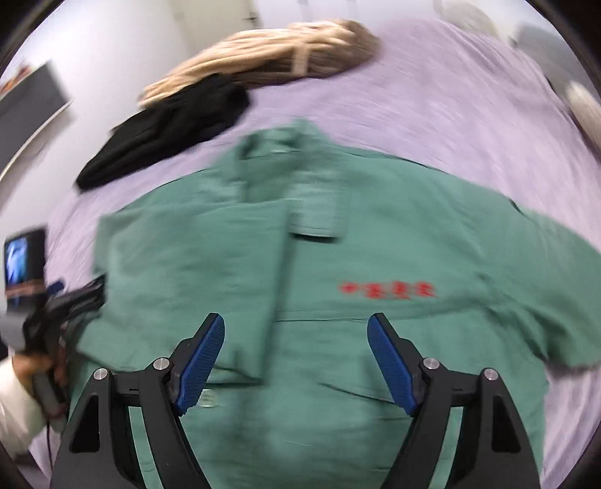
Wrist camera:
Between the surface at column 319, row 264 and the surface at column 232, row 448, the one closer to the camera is the surface at column 232, row 448.
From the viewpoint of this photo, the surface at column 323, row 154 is 24 cm away.
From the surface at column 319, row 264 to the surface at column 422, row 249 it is 9 cm.
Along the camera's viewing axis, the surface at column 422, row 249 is 17 cm out.
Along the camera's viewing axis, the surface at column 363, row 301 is 16 cm out.
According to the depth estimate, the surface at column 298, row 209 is 22 cm from the camera.
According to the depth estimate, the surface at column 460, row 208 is 17 cm from the camera.
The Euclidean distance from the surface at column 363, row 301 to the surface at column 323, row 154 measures 16 cm.
